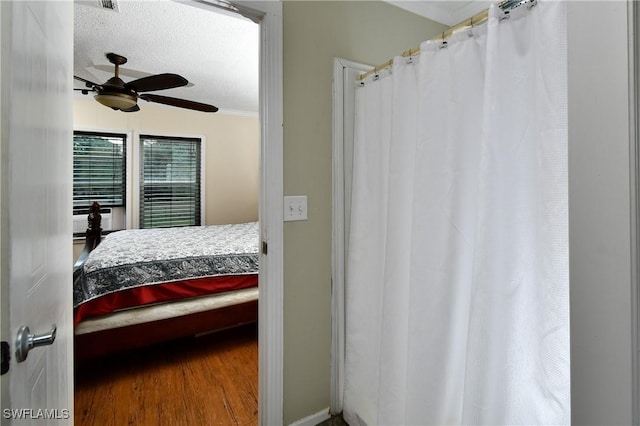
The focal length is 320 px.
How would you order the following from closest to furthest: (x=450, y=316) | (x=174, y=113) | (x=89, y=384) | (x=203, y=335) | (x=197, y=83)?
(x=450, y=316), (x=89, y=384), (x=203, y=335), (x=197, y=83), (x=174, y=113)

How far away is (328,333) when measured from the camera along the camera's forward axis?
165 cm

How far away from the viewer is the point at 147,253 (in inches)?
102

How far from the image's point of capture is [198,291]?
2559 millimetres

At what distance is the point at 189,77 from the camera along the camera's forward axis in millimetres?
3430

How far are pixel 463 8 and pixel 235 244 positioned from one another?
2.55 metres

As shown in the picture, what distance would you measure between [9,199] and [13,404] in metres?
0.40

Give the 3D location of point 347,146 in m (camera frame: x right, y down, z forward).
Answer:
(0.14, -0.34, 1.65)

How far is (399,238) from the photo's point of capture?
4.45 feet

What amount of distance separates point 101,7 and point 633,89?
2693 mm

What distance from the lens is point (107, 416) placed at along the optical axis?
1.85 meters

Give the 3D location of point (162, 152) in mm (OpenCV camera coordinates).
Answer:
(-2307, -886, 4703)

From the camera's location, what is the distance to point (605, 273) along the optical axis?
0.52 metres

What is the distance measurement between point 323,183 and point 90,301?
1.83 meters

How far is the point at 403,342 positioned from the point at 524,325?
0.53 metres

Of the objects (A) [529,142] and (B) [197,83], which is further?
(B) [197,83]

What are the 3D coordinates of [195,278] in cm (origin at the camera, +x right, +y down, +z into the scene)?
(-99, 52, 255)

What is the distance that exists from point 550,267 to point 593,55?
54cm

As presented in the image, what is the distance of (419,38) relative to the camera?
6.55ft

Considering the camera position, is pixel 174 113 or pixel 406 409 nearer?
pixel 406 409

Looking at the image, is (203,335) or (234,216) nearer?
(203,335)

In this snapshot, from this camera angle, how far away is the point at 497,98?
37.3 inches

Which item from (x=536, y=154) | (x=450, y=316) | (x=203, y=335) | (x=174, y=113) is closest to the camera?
(x=536, y=154)
